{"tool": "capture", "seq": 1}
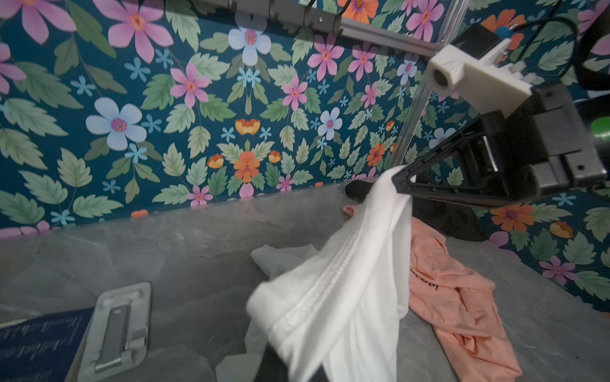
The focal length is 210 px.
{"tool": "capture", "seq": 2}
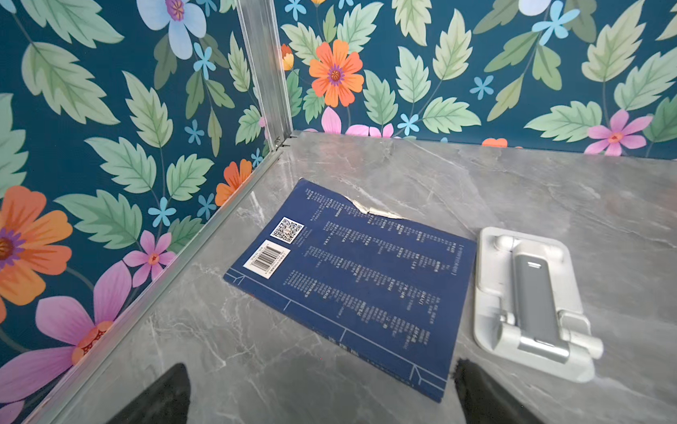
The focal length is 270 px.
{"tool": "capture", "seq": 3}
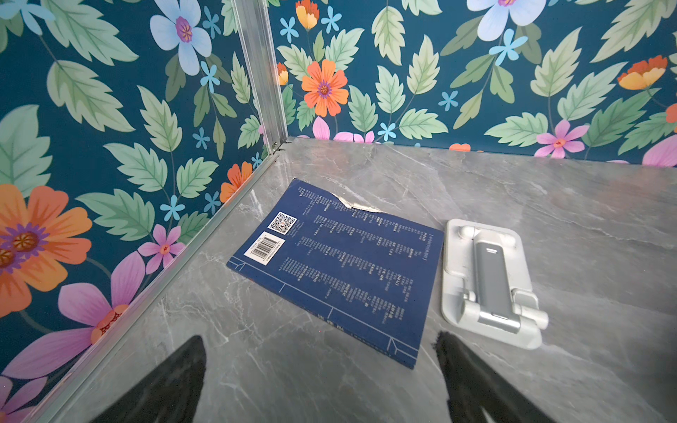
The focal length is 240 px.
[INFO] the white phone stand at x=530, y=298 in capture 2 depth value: 18.4 centimeters
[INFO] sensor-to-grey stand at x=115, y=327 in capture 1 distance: 27.3 centimeters
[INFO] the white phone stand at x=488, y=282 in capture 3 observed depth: 18.5 centimeters
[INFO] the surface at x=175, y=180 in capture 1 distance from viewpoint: 49.9 centimeters
